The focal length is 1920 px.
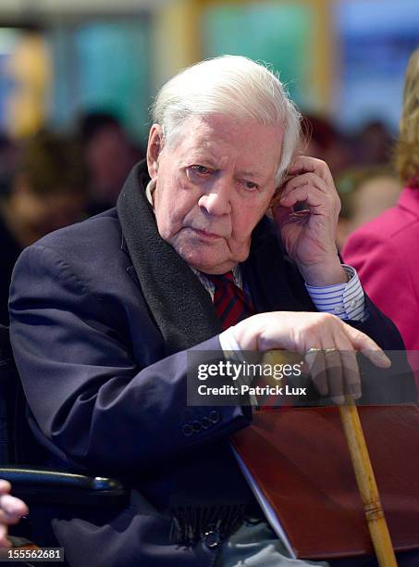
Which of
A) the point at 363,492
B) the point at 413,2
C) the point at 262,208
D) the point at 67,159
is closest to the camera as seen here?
the point at 363,492

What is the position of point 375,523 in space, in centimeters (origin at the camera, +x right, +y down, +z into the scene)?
(38, 55, 441)

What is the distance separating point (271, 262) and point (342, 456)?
3.57ft

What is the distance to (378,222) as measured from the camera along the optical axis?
6.46 metres

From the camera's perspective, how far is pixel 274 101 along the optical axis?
16.6ft

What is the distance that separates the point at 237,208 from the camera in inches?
200

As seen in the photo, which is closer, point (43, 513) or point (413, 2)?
point (43, 513)

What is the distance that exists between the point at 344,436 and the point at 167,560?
1.79 feet

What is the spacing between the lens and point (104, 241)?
5071 mm

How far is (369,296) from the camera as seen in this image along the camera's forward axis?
20.4 feet

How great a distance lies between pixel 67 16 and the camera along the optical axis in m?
21.6

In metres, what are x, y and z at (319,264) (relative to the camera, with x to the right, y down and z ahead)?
(0.32, -0.06, 5.56)

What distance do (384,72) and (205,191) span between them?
15.5 metres

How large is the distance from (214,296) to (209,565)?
1.04 metres

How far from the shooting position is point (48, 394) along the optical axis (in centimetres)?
463

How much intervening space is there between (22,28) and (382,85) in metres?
4.06

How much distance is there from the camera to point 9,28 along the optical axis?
18.2 metres

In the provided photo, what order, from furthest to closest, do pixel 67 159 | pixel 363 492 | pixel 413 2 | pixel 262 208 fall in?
1. pixel 413 2
2. pixel 67 159
3. pixel 262 208
4. pixel 363 492

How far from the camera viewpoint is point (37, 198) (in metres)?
10.6

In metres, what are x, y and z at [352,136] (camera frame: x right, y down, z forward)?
(1.35, -1.38, 17.99)

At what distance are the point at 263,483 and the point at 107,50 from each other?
17.9m

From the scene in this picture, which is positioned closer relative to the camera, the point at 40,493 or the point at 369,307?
the point at 40,493

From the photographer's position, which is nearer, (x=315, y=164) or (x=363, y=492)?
(x=363, y=492)
